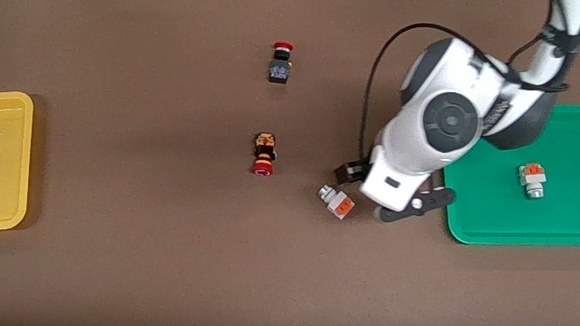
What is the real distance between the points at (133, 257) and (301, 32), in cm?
54.5
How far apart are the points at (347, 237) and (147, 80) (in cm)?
49.4
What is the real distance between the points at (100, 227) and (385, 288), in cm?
52.3
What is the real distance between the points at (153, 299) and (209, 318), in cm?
10.5
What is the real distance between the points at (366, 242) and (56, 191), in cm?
57.8
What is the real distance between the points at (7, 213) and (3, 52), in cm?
33.5
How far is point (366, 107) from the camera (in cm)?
111.8
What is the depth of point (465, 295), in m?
1.005
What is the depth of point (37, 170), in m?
1.078
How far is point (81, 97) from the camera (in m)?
1.124
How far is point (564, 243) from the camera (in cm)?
101.9
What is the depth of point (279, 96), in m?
1.127
